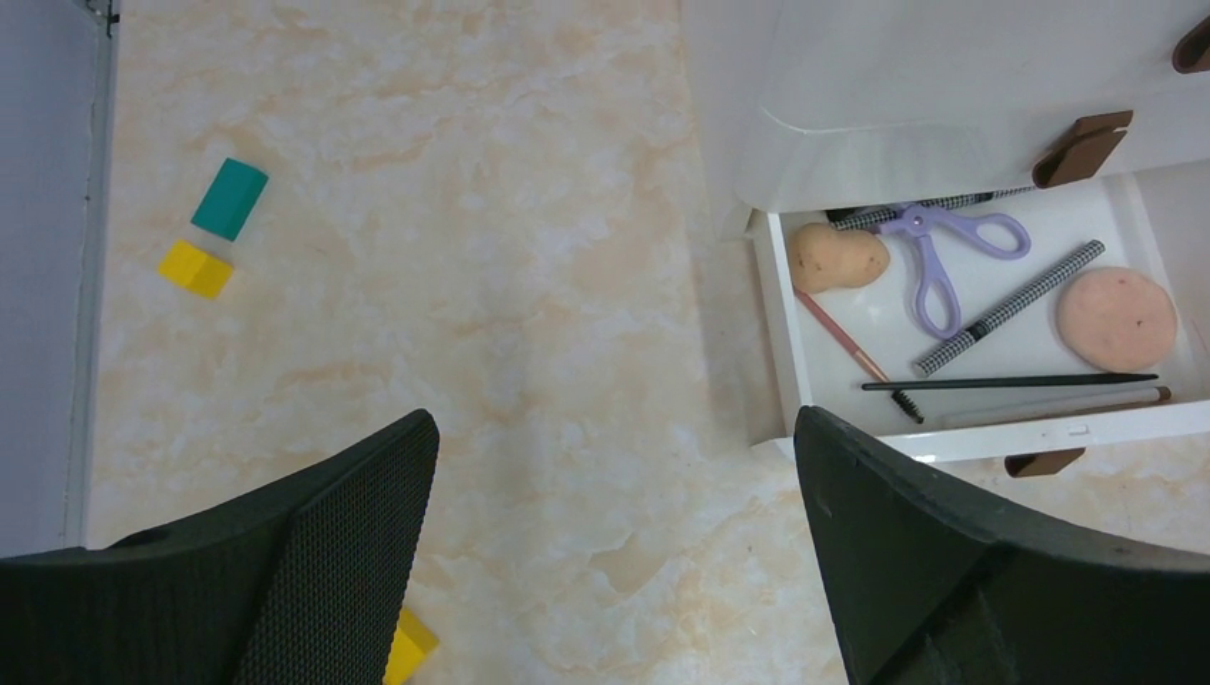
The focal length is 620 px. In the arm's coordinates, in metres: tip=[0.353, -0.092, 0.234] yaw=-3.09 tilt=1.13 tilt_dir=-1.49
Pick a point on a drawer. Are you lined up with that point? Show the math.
Drawer: at (1136, 210)
Spot straight below the gripper: (638, 473)
Offset right in the image ≈ 0.294 m
Offset up in the image ≈ 0.150 m
Image right, in the arm's axes = (cos(yaw), sin(yaw)) = (cos(-3.09), sin(-3.09)) = (-0.999, -0.052)
Image up, in the arm's axes = (-sin(yaw), cos(yaw)) = (0.052, -0.999)
Move = offset right × image right + offset up × image up = 0.294 × (-0.999, -0.052) + 0.150 × (0.052, -0.999) = (-0.286, -0.165) m
Target = tip + move = (0.353, -0.092) + (-0.286, -0.165) = (0.067, -0.257) m
Distance to move = √((-0.286)² + (-0.165)²) = 0.330 m
Lined up (within 0.02 m)? 0.330 ≥ 0.02, so no
